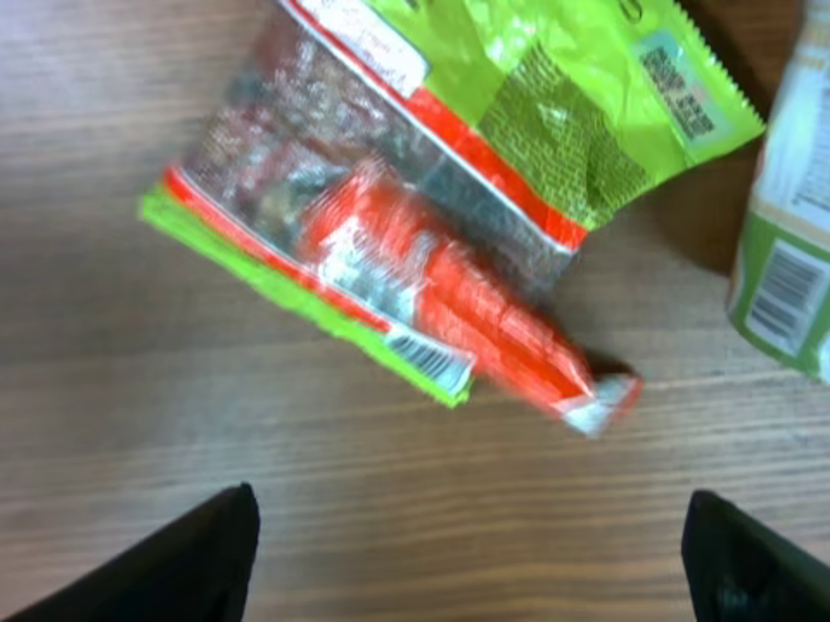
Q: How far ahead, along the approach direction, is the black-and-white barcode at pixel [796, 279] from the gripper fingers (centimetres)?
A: Something like 8.6 cm.
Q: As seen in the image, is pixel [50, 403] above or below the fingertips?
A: Pixel [50, 403] appears above the fingertips in the image.
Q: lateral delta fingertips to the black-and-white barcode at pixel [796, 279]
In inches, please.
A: Close to 3.8 in right.
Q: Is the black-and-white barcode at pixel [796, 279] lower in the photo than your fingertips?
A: No.
